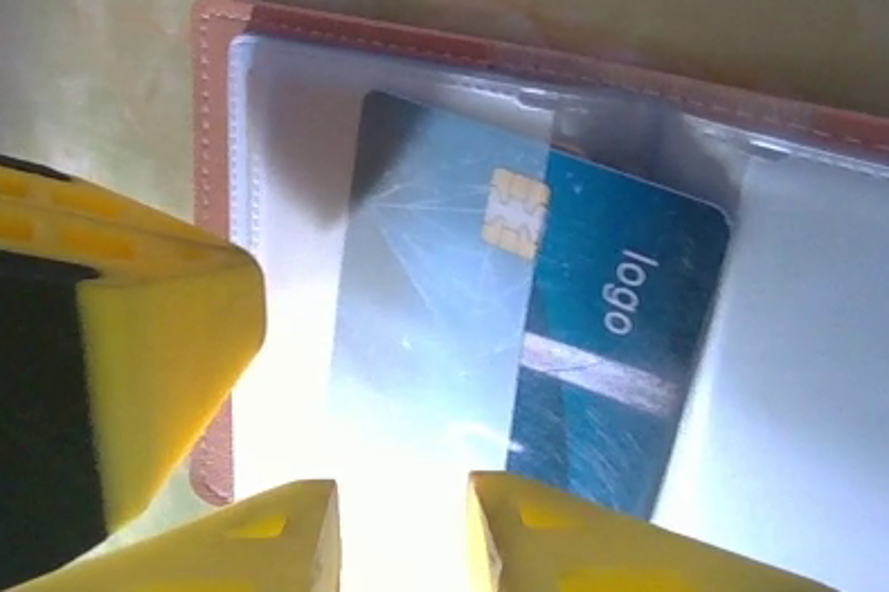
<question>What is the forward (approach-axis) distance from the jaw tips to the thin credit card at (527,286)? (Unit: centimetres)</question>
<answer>around 3 centimetres</answer>
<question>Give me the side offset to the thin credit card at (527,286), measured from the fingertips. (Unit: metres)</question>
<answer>right: 0.02 metres</answer>
